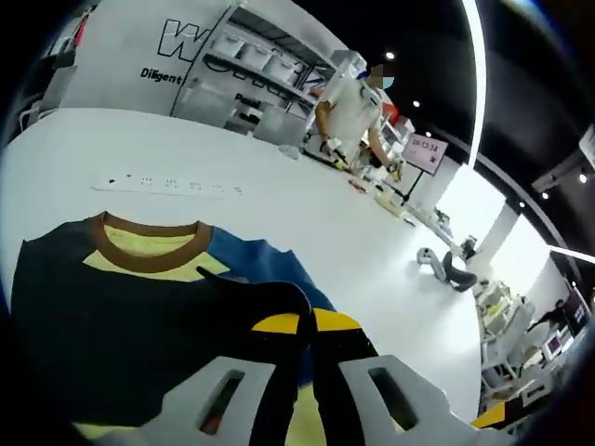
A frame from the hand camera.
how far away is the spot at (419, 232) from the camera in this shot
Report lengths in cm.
99.0
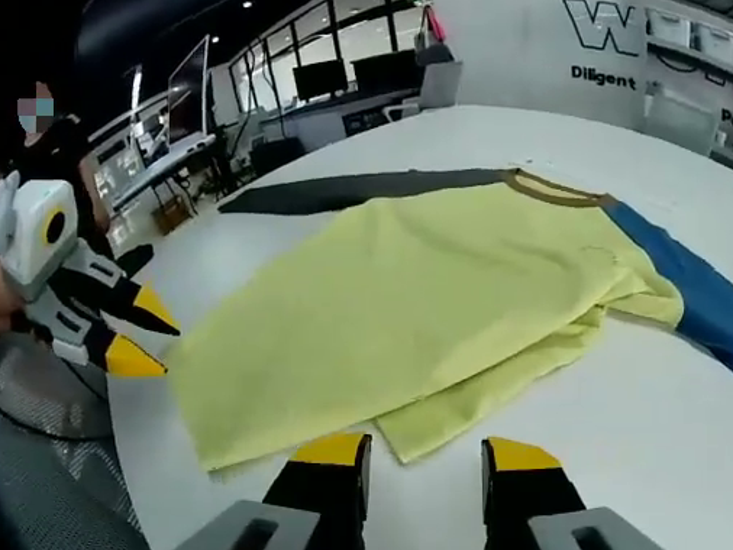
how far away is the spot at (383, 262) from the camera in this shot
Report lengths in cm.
24.5
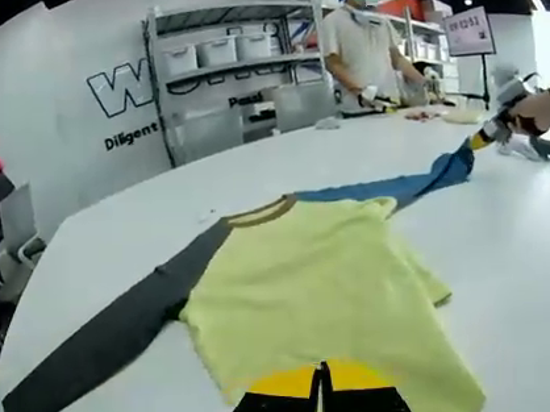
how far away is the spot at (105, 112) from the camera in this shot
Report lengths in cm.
211.9
